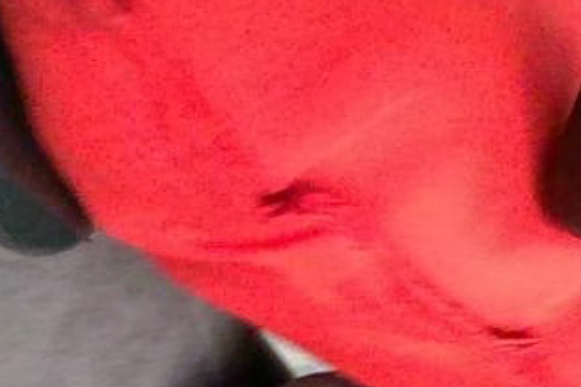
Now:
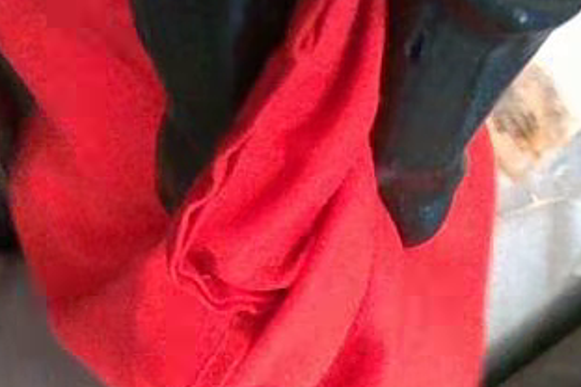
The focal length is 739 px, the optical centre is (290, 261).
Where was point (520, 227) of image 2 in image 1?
out of view
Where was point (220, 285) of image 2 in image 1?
moved
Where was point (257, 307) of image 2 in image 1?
moved
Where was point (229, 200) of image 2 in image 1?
moved
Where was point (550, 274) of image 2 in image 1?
out of view
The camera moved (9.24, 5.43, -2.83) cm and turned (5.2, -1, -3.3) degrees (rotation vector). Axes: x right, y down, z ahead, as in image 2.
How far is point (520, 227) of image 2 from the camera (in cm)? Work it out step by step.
In image 1: out of view, so can't triangulate
Depth by eye ≈ 98.4 cm
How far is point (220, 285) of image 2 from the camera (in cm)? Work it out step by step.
In image 1: it moved, so can't triangulate
Depth by eye ≈ 6.8 cm
